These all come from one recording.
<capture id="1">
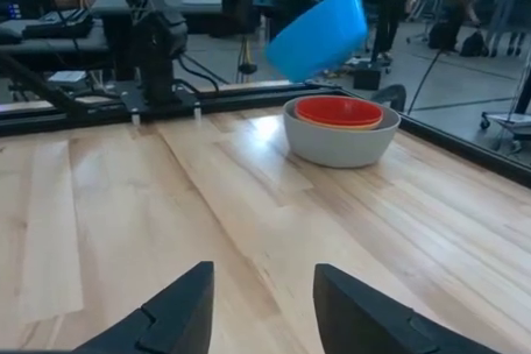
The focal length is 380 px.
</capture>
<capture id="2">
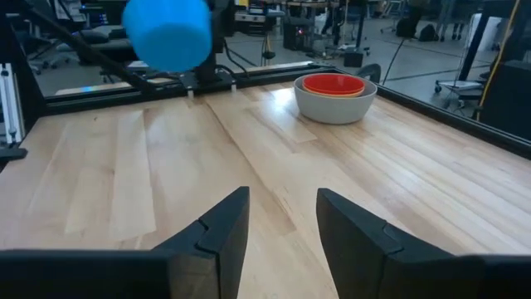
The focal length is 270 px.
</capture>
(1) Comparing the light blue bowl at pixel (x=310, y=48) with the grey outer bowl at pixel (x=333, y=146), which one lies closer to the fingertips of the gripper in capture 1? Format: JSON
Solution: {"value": "light blue bowl"}
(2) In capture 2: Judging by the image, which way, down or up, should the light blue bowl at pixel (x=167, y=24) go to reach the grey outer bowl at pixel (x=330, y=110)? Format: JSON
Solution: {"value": "down"}
